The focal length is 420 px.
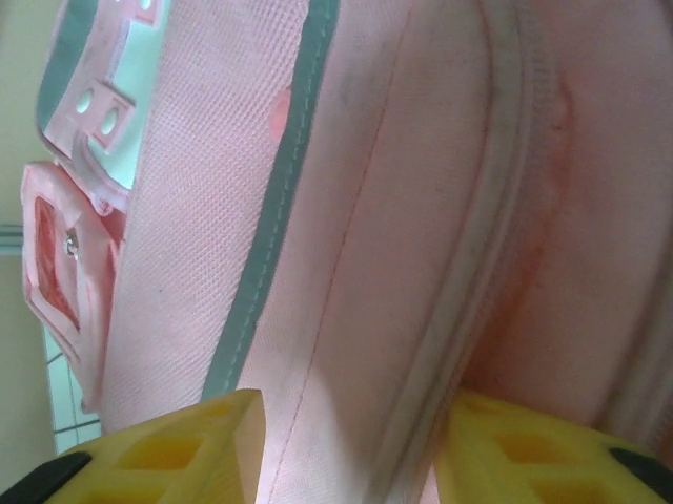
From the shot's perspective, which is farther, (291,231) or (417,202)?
(291,231)

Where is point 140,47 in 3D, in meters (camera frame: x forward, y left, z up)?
(0.173, 0.083, 0.088)

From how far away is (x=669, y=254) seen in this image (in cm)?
7.3

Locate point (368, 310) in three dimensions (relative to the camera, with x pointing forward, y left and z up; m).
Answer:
(0.097, -0.008, -0.013)

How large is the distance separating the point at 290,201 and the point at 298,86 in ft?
0.104

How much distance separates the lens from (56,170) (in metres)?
0.239

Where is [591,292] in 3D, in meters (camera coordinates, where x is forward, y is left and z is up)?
(0.080, -0.050, -0.007)

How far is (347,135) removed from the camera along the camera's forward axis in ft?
0.339

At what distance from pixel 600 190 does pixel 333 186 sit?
2.31 inches

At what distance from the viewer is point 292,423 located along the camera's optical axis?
4.42 inches

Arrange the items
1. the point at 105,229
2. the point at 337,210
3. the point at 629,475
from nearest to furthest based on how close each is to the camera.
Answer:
the point at 629,475, the point at 337,210, the point at 105,229

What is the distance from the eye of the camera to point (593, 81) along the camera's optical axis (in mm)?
79

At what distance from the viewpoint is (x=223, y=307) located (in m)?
0.138

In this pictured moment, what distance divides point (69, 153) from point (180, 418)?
0.189m

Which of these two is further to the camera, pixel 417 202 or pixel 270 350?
pixel 270 350

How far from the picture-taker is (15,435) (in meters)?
0.609

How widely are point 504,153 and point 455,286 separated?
0.026 m

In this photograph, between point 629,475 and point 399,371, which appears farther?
point 399,371

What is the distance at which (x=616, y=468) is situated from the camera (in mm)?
62

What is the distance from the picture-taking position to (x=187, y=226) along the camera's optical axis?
0.148 meters

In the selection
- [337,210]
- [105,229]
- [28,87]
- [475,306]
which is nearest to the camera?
[475,306]

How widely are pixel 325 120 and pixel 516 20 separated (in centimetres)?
4.9
